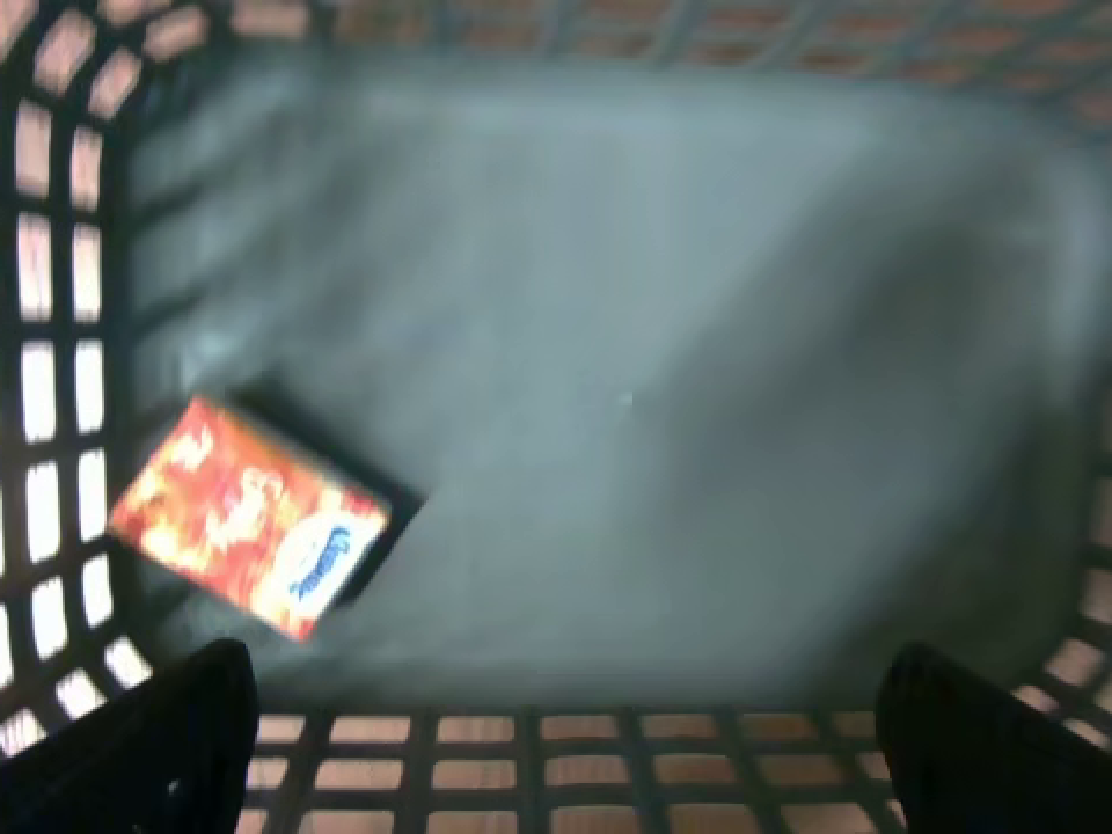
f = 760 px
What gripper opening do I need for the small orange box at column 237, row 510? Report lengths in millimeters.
73 millimetres

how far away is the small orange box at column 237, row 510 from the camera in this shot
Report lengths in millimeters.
245 millimetres

